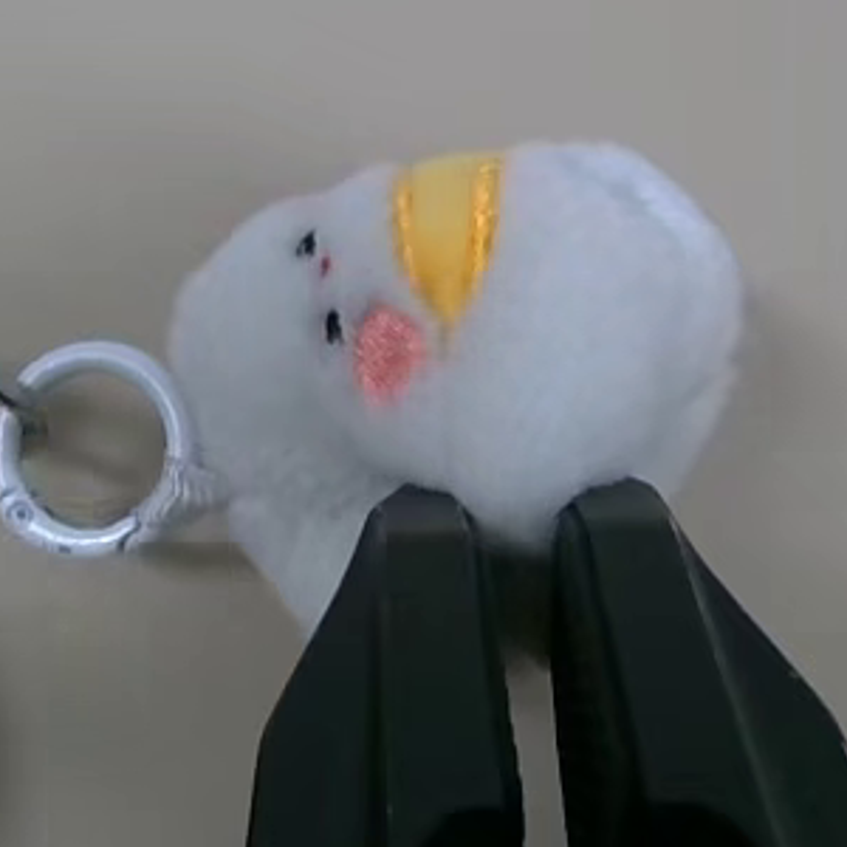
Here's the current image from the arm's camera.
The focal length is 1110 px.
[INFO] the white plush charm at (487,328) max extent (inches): 2.0
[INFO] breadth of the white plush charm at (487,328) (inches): 1.4
